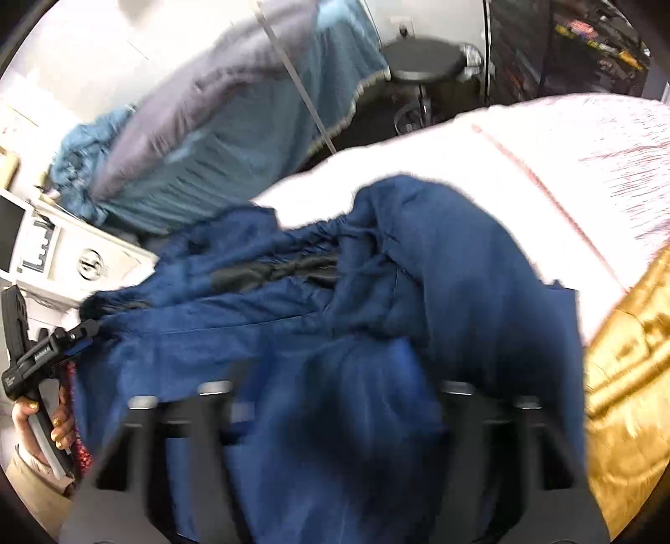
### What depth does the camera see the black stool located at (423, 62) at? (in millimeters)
593 mm.

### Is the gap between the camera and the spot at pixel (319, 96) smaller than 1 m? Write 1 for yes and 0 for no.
1

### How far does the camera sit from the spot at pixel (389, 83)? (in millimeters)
631 mm.

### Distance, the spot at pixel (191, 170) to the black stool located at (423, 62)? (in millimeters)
909 mm.

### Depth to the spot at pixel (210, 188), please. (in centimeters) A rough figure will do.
96 cm.

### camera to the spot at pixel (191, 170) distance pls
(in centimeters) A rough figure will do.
81 cm.

